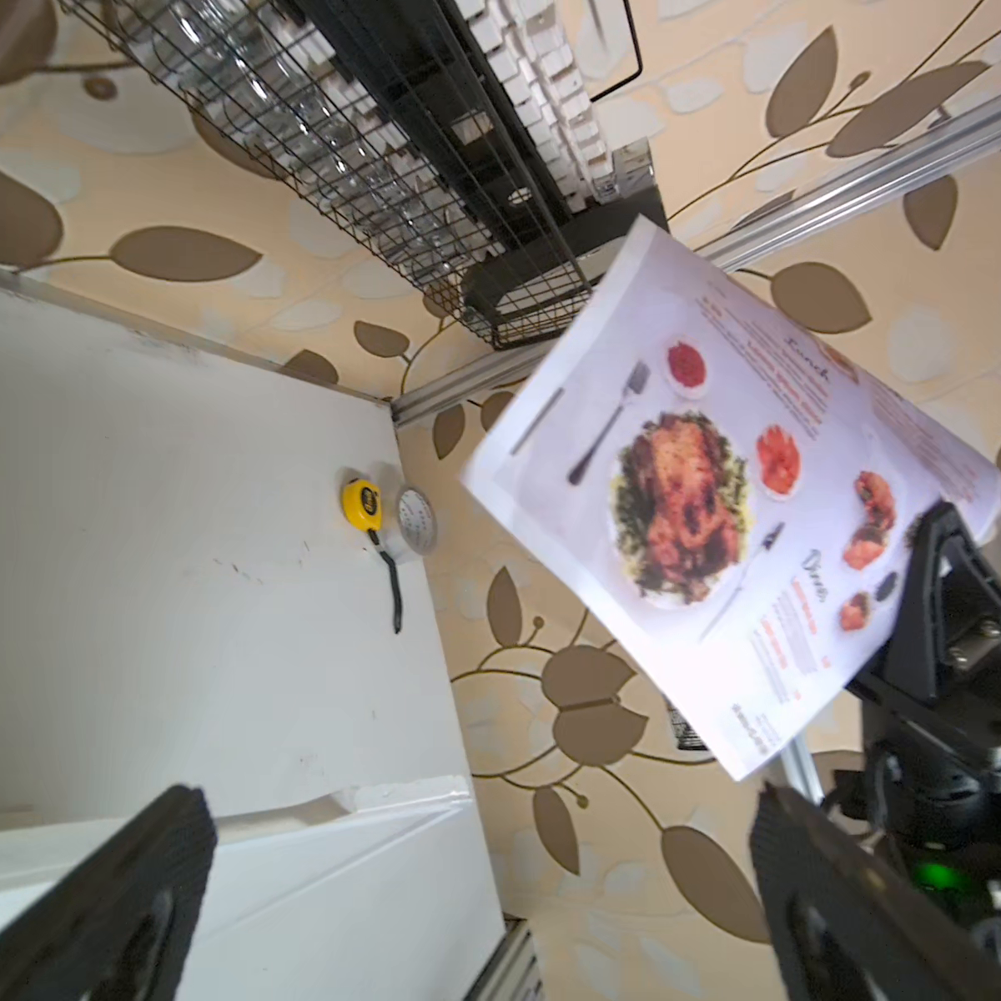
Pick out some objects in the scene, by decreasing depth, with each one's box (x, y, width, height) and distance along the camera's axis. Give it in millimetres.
1. yellow tape measure: [341, 479, 61, 154], 699 mm
2. black wire basket: [63, 0, 531, 349], 222 mm

